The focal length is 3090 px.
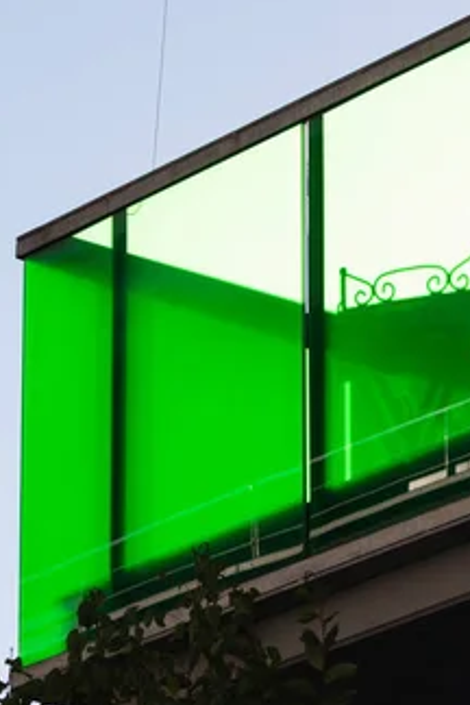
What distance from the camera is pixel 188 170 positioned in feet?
43.4

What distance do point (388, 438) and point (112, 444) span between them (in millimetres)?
1708

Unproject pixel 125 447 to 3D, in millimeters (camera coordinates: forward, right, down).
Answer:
(13321, -473, 408)

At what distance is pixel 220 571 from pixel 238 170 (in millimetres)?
2277

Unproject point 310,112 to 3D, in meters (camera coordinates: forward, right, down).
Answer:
(12.71, 0.31, -0.99)

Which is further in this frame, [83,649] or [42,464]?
[42,464]

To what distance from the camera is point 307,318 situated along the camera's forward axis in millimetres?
12535

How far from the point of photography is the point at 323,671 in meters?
10.7

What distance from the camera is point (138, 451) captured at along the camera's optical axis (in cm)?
1325

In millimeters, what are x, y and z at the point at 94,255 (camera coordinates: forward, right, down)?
(13601, -617, -426)

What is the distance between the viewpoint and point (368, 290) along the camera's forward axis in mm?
12295

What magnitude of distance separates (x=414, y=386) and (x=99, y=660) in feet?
5.85

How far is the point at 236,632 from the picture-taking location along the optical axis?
10984 millimetres

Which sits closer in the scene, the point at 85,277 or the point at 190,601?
the point at 190,601

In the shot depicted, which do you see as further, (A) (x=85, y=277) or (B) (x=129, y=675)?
(A) (x=85, y=277)

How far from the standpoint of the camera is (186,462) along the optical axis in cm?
1303

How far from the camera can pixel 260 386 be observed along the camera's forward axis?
12.7m

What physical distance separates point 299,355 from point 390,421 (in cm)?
60

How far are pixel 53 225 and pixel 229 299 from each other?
1.21 meters

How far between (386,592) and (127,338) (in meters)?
1.97

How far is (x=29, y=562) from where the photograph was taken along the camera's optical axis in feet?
45.1
